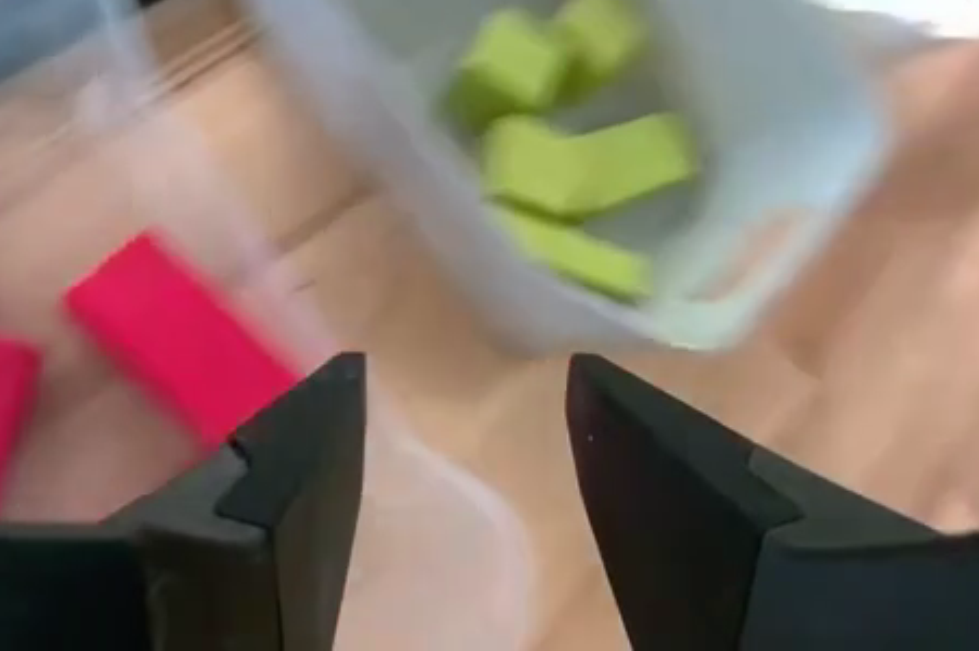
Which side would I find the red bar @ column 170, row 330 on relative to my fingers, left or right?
Left.
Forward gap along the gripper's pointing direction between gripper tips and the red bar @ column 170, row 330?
About 6.9 centimeters.
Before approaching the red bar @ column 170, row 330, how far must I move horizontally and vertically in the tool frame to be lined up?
Left: 7.4 centimeters, down: 2.2 centimeters.
